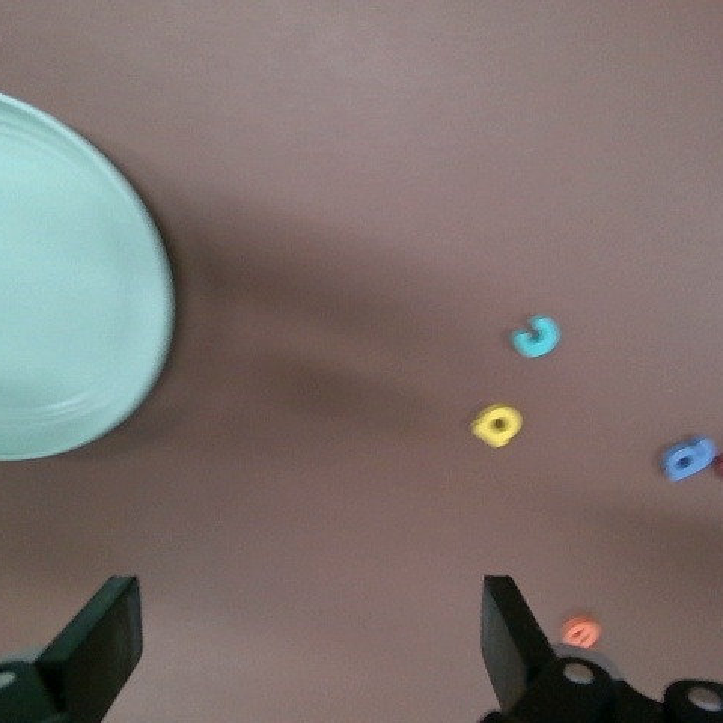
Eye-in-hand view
> what correction lines the end effector up with the green plate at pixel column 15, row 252? horizontal and vertical
Use a full sentence.
To face the green plate head-on, the hand should translate 16.9 cm left and 11.1 cm up.
> how far do the fingers have to go forward to get to the green plate
Use a full sentence.
The remaining forward travel before the fingers are even with the green plate is 15.6 cm.
